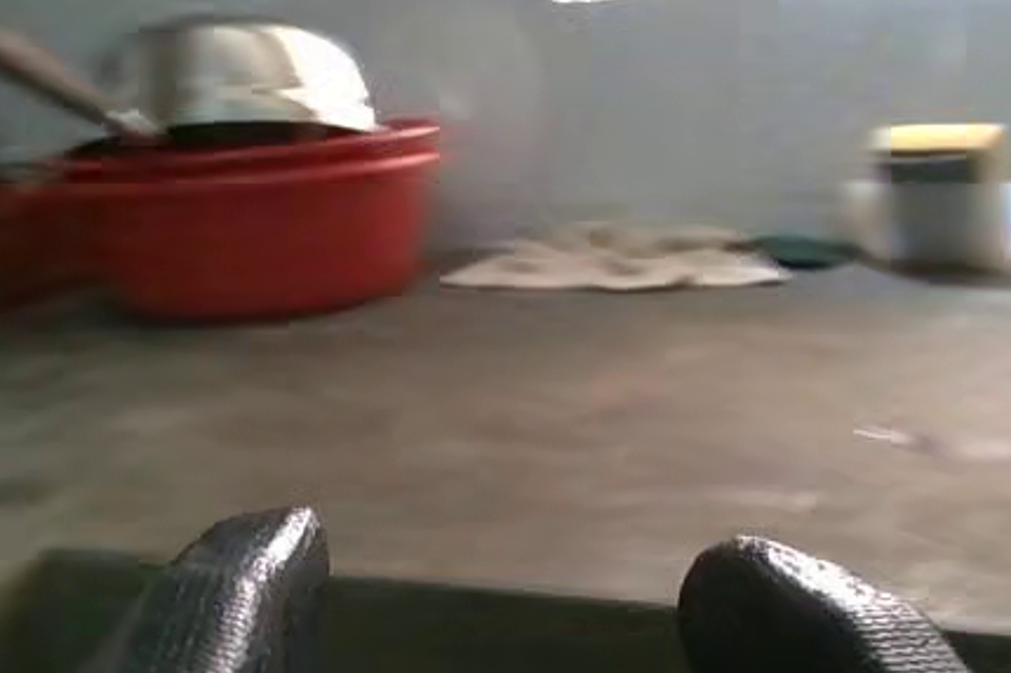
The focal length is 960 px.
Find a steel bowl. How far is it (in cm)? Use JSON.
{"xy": [196, 69], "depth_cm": 59.6}
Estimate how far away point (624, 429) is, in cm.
38.2
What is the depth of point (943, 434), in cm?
35.5
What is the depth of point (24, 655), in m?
0.301
